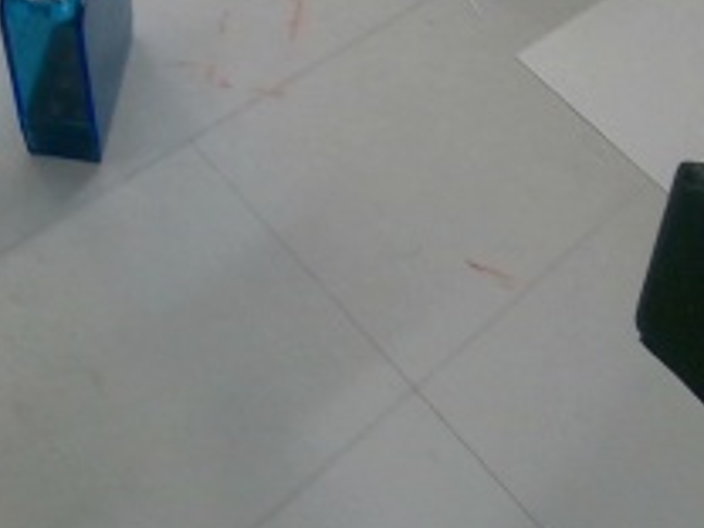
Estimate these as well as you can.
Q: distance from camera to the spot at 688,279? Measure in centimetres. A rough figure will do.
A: Approx. 9 cm.
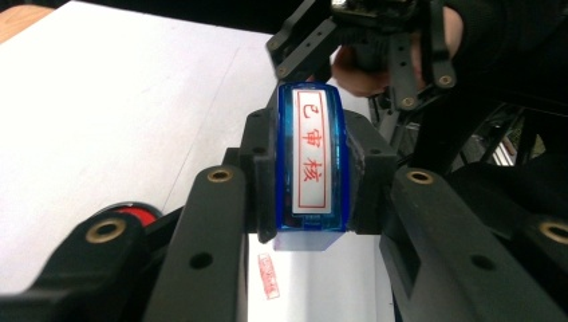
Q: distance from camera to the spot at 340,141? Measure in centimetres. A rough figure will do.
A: Approx. 10 cm.
